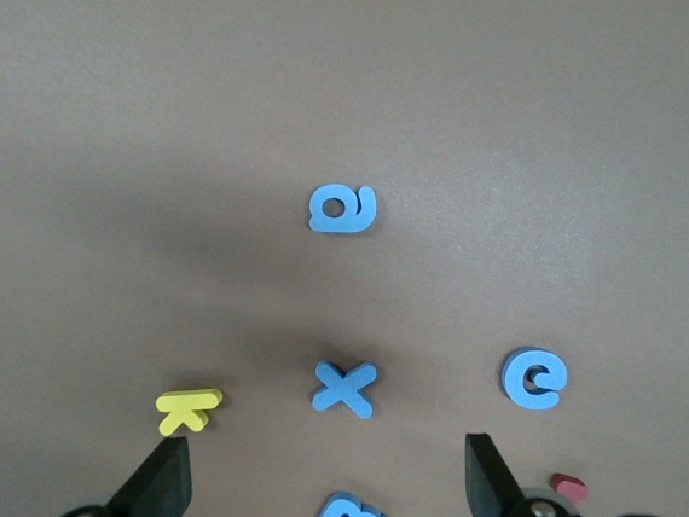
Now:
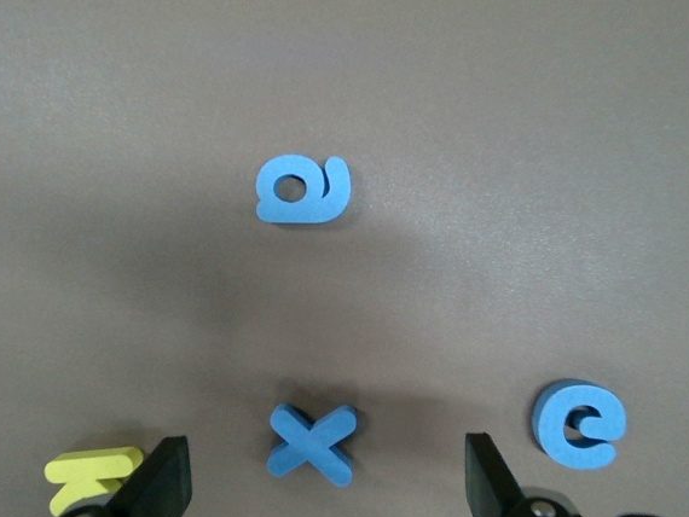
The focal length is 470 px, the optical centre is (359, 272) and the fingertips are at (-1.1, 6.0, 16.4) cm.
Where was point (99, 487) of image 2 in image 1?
[194, 416]
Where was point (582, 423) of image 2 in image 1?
[536, 377]
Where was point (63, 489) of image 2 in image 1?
[168, 416]
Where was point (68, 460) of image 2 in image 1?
[171, 396]
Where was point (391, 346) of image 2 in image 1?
[402, 320]
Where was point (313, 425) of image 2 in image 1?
[345, 375]
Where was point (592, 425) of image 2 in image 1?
[543, 379]
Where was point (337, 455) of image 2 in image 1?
[362, 397]
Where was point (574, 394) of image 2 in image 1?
[531, 357]
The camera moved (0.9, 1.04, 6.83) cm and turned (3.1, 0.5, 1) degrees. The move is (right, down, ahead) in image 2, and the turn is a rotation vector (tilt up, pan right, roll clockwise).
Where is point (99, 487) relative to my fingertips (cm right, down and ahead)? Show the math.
Same point in image 1: (194, 416)
Lens distortion: small
Without the rotation = (194, 416) rotated by (-3.1, -0.5, -1) degrees = (189, 448)
Parallax in x = 189 - 99 = 90 px
Pixels from centre = 189 - 359 = -170 px
Depth = (focal length · move right - pixels from centre · move ahead) / parallax = (470 · 0.9 - (-170) · 6.83) / 90 = (423 - (-1161.1)) / 90 = 1584.1 / 90 = 17.6 cm
Right of the camera ≈ -9.9 cm
Down from the camera ≈ 8.2 cm
From the fingertips = (right, down, depth) - fingertips = (-9.9, 8.2, 17.6) - (-1.1, 6.0, 16.4) = (-8.8, 2.2, 1.2) cm
Would the fingertips close on that exact spot? no
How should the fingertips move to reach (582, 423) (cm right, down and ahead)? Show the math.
Same point in image 1: (536, 377)
Lens distortion: small
Without the rotation = (536, 377) rotated by (-3.1, -0.5, -1) degrees = (536, 401)
Parallax in x = 536 - 582 = -46 px
Pixels from centre = 536 - 359 = 177 px
Depth = (focal length · move right - pixels from centre · move ahead) / parallax = (470 · 0.9 - 177 · 6.83) / (-46) = (423 - 1208.91) / (-46) = -785.91 / (-46) = 17.1 cm
Right of the camera = (x - centre x) · depth / focal length = (582 - 359) · 17.1 / 470 = 8.1 cm
Down from the camera = (y - centre y) · depth / focal length = (423 - 272) · 17.1 / 470 = 5.5 cm
From the fingertips = (right, down, depth) - fingertips = (8.1, 5.5, 17.1) - (-1.1, 6.0, 16.4) = (9.2, -0.5, 0.7) cm
Would the fingertips close on that exact spot? no
